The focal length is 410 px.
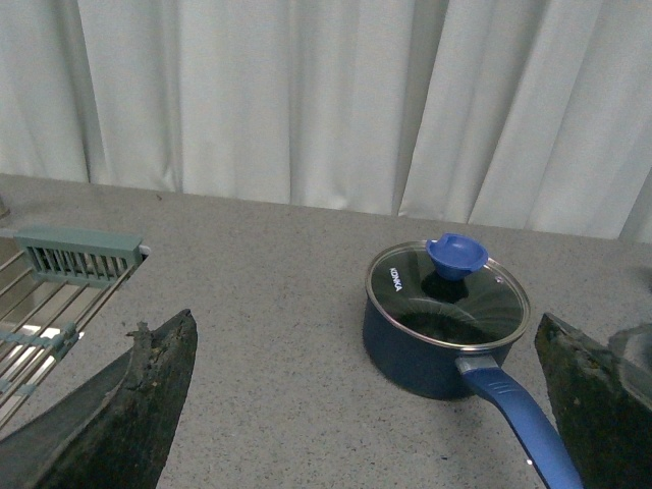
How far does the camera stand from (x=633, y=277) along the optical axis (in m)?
0.617

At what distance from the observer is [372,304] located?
40.2 centimetres

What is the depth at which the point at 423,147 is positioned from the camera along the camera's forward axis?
2.089ft

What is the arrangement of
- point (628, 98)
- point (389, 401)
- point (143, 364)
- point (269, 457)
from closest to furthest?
point (143, 364) → point (269, 457) → point (389, 401) → point (628, 98)

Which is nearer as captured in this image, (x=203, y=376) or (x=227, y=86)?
(x=203, y=376)

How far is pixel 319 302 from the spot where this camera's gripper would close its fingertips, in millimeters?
425

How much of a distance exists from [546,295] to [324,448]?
0.391 metres

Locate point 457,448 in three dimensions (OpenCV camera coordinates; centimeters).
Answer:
(12.1, 18.0, 36.8)

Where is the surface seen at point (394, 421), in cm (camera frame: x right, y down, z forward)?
(6.6, 16.3, 38.8)

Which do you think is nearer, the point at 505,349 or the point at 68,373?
the point at 505,349

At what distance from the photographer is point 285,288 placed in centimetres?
54.2

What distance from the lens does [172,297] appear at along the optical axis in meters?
0.516

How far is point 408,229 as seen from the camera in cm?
69.3

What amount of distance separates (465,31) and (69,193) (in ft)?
2.321

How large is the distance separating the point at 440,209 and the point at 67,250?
1.991 ft

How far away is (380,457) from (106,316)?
35.3 centimetres

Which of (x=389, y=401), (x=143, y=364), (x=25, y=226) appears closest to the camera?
(x=143, y=364)

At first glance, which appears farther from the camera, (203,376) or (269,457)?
(203,376)

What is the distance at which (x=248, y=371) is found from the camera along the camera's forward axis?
425 mm

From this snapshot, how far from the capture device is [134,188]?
0.762m

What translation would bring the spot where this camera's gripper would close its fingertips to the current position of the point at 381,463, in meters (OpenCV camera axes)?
(0.038, 0.167, 0.251)

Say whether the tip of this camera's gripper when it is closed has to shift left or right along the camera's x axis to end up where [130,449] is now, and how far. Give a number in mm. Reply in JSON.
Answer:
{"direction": "left", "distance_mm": 45}

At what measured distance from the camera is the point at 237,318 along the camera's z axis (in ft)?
1.609

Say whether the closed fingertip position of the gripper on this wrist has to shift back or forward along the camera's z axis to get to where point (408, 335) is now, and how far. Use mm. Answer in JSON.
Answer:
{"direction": "forward", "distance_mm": 267}

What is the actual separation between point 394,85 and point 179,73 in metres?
0.335

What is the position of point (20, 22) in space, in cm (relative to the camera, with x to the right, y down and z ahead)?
(-46.2, -34.6, 61.3)

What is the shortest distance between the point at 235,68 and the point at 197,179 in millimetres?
215
